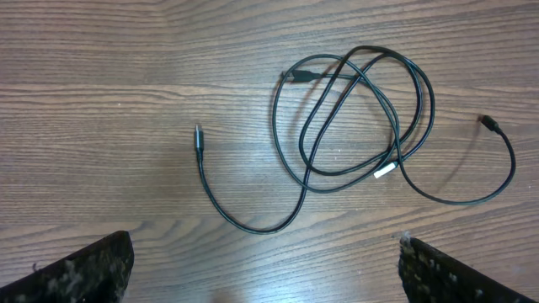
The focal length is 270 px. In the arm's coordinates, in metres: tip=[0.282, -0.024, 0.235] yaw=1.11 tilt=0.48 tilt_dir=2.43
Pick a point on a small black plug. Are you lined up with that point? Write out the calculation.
Small black plug: pixel (488, 123)
Where the gripper would land: (244, 181)
Error right in the picture ≈ 0.335 m
Error up in the picture ≈ 0.079 m
Picture right, in the arm's axes = (cos(yaw), sin(yaw)) = (cos(1.11), sin(1.11)) = (0.445, 0.896)
Picture up, in the arm's axes = (-sin(yaw), cos(yaw)) = (-0.896, 0.445)
Move = error right × picture right + error up × picture up = 0.335 × (0.445, 0.896) + 0.079 × (-0.896, 0.445) = (0.078, 0.335) m
New position = tip + move = (0.282, -0.024) + (0.078, 0.335) = (0.360, 0.311) m
Distance to move = √(0.078² + 0.335²) = 0.344 m
Lined up (within 0.02 m)? 0.344 ≥ 0.02, so no
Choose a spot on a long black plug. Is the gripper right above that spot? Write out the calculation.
Long black plug: pixel (200, 135)
Where the gripper would land: (244, 181)
Error right in the picture ≈ -0.053 m
Error up in the picture ≈ 0.055 m
Picture right, in the arm's axes = (cos(yaw), sin(yaw)) = (cos(1.11), sin(1.11)) = (0.445, 0.896)
Picture up, in the arm's axes = (-sin(yaw), cos(yaw)) = (-0.896, 0.445)
Move = error right × picture right + error up × picture up = -0.053 × (0.445, 0.896) + 0.055 × (-0.896, 0.445) = (-0.073, -0.023) m
New position = tip + move = (0.282, -0.024) + (-0.073, -0.023) = (0.209, -0.047) m
Distance to move = √((-0.073)² + (-0.023)²) = 0.077 m
Lined up (within 0.02 m)? 0.077 ≥ 0.02, so no
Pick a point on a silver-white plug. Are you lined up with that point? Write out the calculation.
Silver-white plug: pixel (385, 171)
Where the gripper would land: (244, 181)
Error right in the picture ≈ 0.183 m
Error up in the picture ≈ 0.013 m
Picture right, in the arm's axes = (cos(yaw), sin(yaw)) = (cos(1.11), sin(1.11)) = (0.445, 0.896)
Picture up, in the arm's axes = (-sin(yaw), cos(yaw)) = (-0.896, 0.445)
Move = error right × picture right + error up × picture up = 0.183 × (0.445, 0.896) + 0.013 × (-0.896, 0.445) = (0.070, 0.170) m
New position = tip + move = (0.282, -0.024) + (0.070, 0.170) = (0.352, 0.146) m
Distance to move = √(0.070² + 0.170²) = 0.184 m
Lined up (within 0.02 m)? 0.184 ≥ 0.02, so no
